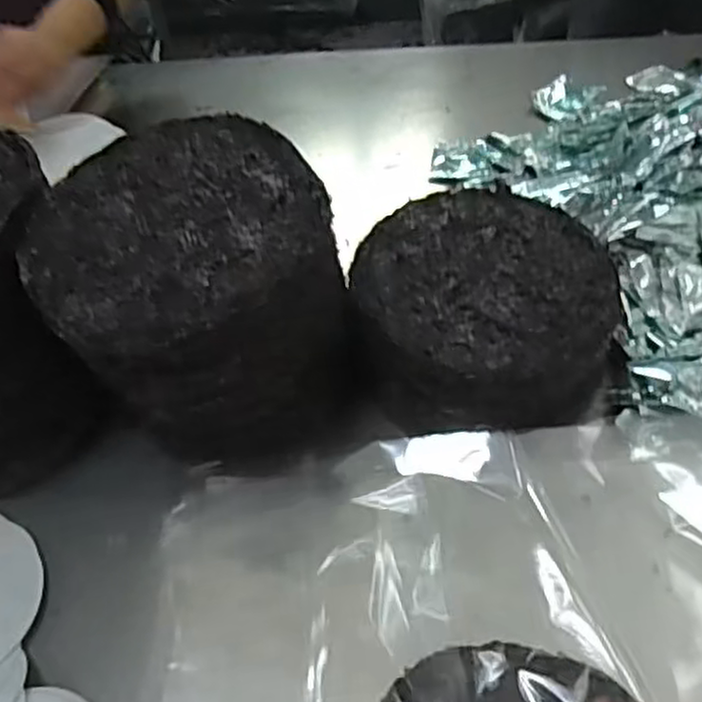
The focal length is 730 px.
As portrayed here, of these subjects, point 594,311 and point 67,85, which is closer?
point 594,311

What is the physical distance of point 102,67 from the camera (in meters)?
1.07

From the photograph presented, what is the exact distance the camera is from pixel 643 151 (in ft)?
2.32

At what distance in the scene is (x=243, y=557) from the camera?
1.748 feet

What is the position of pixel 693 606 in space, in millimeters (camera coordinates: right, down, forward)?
(220, 164, 470)

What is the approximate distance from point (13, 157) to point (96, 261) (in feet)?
0.49

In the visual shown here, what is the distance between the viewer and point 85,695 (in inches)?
19.08

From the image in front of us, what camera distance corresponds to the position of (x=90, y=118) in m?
0.89

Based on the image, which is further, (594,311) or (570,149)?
(570,149)

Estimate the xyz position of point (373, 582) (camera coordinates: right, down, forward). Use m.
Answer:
(0.015, 0.153, 0.485)

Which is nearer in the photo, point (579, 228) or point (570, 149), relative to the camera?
point (579, 228)

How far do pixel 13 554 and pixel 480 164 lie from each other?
604 millimetres

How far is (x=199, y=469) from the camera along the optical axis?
593 millimetres

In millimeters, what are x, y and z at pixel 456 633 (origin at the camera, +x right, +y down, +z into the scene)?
(67, 181, 469)

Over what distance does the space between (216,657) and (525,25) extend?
68.39 inches

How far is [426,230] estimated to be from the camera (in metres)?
0.61

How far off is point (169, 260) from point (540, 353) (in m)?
0.27

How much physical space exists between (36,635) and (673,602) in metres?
0.44

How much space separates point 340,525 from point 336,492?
30 mm

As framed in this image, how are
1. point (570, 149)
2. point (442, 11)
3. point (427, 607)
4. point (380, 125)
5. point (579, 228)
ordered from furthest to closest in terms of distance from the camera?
point (442, 11) > point (380, 125) > point (570, 149) > point (579, 228) > point (427, 607)

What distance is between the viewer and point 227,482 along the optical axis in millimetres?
578

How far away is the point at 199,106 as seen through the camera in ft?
3.22

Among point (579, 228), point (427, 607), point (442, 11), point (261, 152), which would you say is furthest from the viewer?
point (442, 11)
